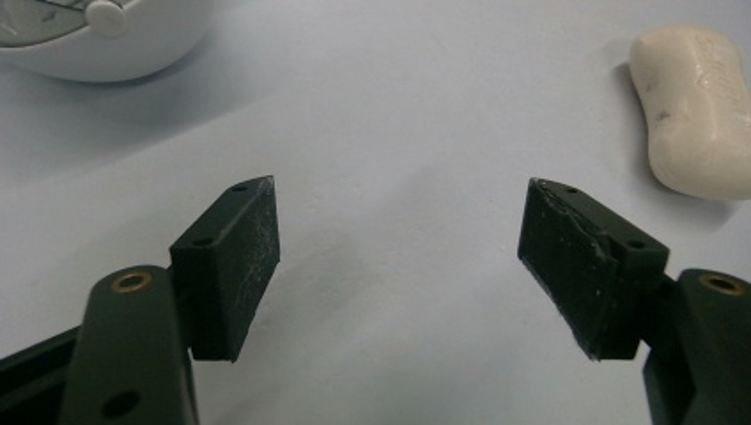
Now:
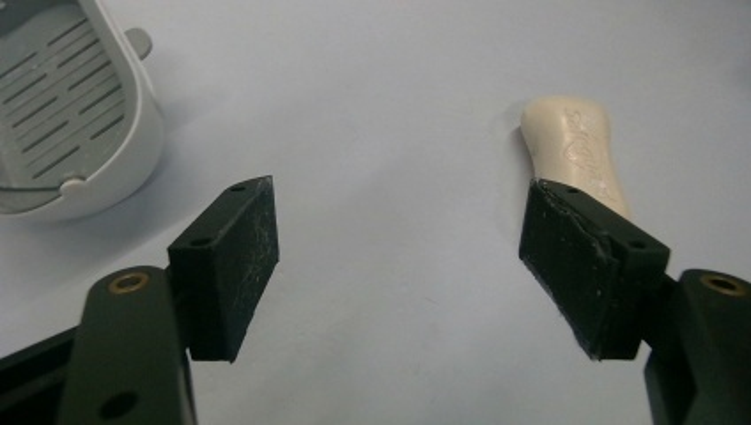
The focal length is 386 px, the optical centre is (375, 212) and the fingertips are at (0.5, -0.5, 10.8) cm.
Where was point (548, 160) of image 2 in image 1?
[675, 90]
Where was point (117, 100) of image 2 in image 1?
out of view
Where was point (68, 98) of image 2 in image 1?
out of view
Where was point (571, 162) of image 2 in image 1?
[708, 92]
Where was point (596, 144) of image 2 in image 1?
[734, 74]
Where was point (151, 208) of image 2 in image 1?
[187, 93]
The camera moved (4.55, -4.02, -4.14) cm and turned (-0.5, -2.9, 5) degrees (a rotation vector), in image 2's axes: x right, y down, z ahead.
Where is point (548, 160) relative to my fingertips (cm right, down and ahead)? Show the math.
Match in image 1: (675, 90)
Lens distortion: small
Corrected for the turn = (675, 90) rotated by (0.5, 2.9, -5) degrees = (696, 53)
Shift in x = 696 - 548 = 148 px
Pixels from centre = 696 - 375 = 321 px
Depth = (focal length * move right - pixels from centre * move ahead) / shift = (386 * 4.55 - 321 * (-4.14)) / 148 = (1756.3 - (-1328.94)) / 148 = 3085.24 / 148 = 20.8 cm
Right of the camera = (x - centre x) * depth / focal length = (548 - 375) * 20.8 / 386 = 9.3 cm
Down from the camera = (y - centre y) * depth / focal length = (160 - 212) * 20.8 / 386 = -2.8 cm
From the fingertips = (right, down, depth) - fingertips = (9.3, -2.8, 20.8) - (0.5, -0.5, 10.8) = (8.8, -2.3, 10.0) cm
Between the fingers? no
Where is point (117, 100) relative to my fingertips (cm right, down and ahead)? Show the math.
Match in image 1: out of view, so can't triangulate
Depth ≈ 18.0 cm
Right of the camera ≈ -12.2 cm
Down from the camera ≈ -5.3 cm
From the fingertips = (right, down, depth) - fingertips = (-12.2, -5.3, 18.0) - (0.5, -0.5, 10.8) = (-12.7, -4.8, 7.2) cm
Between the fingers? no
